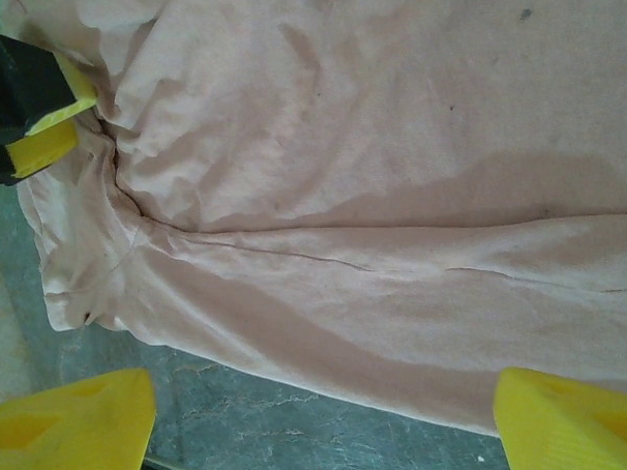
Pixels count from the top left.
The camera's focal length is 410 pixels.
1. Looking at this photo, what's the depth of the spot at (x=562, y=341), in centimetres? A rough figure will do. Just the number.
17
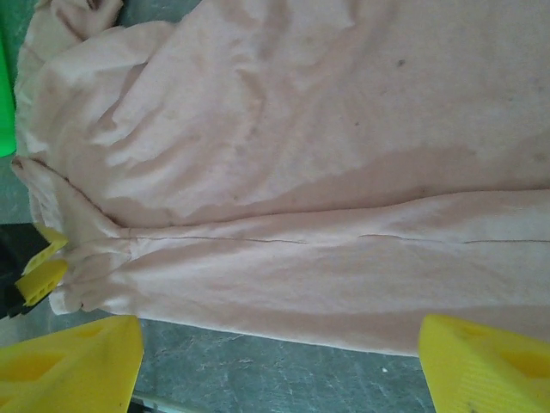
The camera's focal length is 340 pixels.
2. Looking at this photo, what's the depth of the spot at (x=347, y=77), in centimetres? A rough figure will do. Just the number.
21
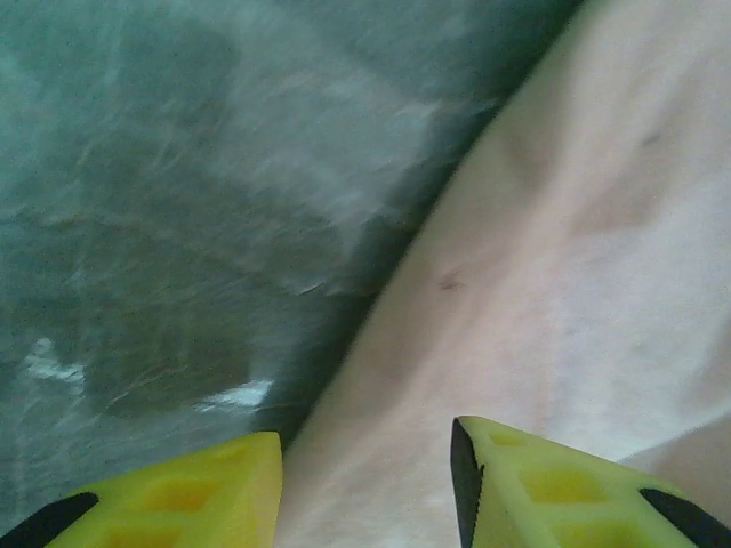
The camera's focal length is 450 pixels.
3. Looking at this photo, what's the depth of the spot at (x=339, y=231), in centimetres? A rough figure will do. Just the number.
10
